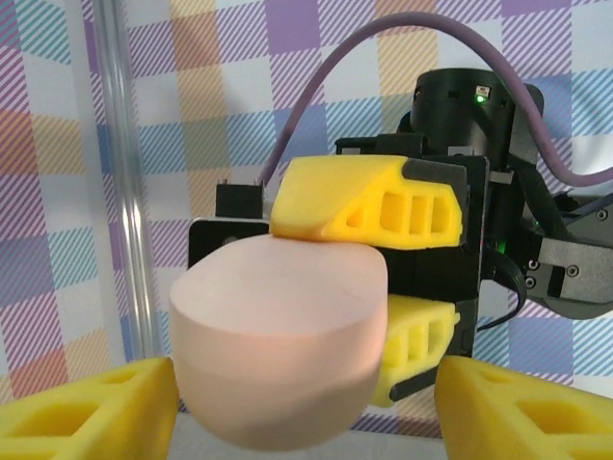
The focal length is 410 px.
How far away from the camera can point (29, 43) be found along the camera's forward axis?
0.58m

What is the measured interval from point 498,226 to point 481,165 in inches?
4.29

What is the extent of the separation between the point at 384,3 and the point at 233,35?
252mm

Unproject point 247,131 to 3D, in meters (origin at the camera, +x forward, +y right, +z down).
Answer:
(0.696, -0.101, -0.169)

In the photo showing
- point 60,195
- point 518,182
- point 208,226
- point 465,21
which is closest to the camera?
point 208,226

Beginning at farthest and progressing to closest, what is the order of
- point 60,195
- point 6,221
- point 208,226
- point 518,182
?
point 60,195 → point 6,221 → point 518,182 → point 208,226

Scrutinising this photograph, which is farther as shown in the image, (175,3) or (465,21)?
(175,3)

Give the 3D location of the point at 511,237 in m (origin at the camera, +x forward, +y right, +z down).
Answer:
(0.237, 0.119, 0.004)

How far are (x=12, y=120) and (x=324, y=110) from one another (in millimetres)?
452

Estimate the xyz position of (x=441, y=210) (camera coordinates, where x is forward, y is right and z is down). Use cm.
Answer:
(12.2, 4.0, -0.6)

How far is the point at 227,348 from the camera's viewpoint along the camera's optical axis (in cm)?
6.3

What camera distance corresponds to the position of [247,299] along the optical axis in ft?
0.23

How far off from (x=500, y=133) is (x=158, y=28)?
2.255 feet

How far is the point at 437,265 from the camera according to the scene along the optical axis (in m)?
0.15

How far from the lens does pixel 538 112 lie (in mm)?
222

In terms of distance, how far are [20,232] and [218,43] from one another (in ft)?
1.40

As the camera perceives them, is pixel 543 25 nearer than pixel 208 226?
No

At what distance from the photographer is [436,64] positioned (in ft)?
1.99

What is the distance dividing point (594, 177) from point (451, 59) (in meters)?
0.42

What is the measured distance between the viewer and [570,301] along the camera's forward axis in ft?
0.71

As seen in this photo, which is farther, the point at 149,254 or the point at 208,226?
the point at 149,254

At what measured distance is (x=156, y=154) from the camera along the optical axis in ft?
2.45

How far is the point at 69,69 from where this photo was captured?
2.139 ft
